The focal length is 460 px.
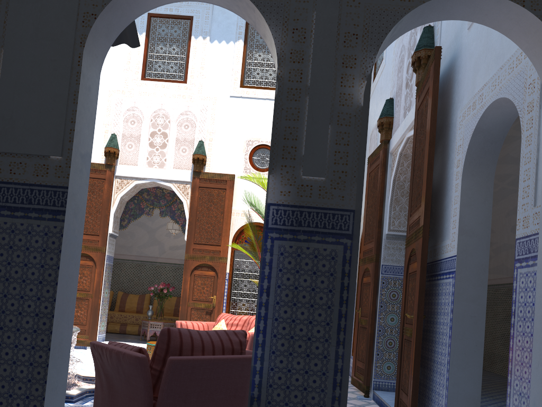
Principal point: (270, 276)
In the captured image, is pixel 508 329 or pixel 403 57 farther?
pixel 508 329

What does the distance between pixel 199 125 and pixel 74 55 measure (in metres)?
4.89

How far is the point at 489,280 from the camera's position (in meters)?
7.29

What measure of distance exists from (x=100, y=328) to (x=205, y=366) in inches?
177

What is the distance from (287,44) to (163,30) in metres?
7.27

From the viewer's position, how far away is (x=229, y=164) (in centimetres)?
637

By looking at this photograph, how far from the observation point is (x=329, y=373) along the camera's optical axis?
5.29 ft

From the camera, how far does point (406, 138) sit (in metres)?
4.02

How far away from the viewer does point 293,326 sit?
5.33 feet

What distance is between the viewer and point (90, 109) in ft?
5.37

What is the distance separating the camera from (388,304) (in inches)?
175

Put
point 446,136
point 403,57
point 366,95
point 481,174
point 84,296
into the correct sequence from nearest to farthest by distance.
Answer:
point 366,95 → point 481,174 → point 446,136 → point 403,57 → point 84,296

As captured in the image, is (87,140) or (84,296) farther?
(84,296)

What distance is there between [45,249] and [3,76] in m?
0.66

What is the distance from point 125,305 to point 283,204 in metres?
7.23

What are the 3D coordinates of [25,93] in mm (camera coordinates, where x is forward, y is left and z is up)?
(1685, 894, 667)

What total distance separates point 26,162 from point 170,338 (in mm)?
1017

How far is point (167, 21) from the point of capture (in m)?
7.59

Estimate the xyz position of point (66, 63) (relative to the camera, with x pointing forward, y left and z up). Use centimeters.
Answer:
(169, 74, 78)

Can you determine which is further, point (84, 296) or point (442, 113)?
point (84, 296)

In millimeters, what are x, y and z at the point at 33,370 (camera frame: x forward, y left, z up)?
(1634, 837, -330)

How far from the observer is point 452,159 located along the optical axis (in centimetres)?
280

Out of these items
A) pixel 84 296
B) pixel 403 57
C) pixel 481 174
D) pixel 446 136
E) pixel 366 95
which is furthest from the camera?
pixel 84 296
